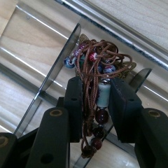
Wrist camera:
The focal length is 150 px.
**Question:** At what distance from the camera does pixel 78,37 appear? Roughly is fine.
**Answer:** about 13 cm

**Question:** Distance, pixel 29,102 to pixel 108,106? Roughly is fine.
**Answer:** about 8 cm

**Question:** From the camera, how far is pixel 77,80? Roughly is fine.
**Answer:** about 10 cm

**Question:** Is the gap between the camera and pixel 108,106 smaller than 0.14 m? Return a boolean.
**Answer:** true

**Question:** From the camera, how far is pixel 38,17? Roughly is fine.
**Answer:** about 13 cm

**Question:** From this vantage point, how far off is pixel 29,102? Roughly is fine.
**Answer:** about 14 cm

